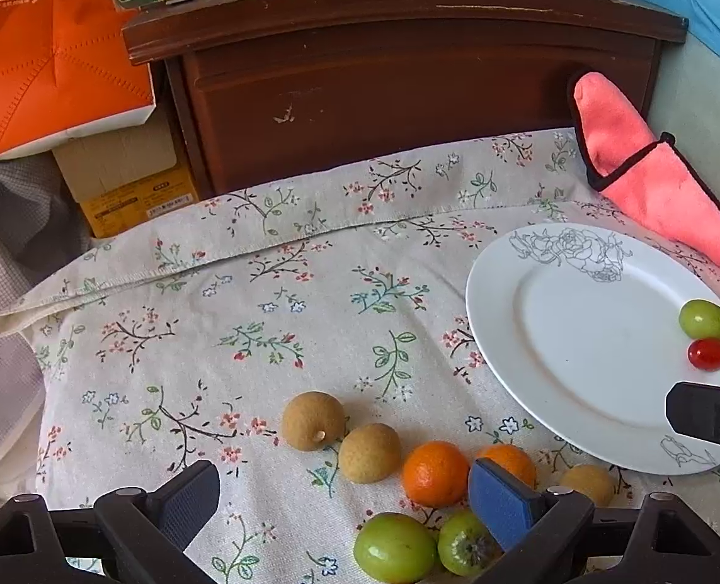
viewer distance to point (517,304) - 27.4 centimeters.
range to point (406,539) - 16.0 centimeters.
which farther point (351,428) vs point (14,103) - Point (14,103).
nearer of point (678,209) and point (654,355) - Point (654,355).
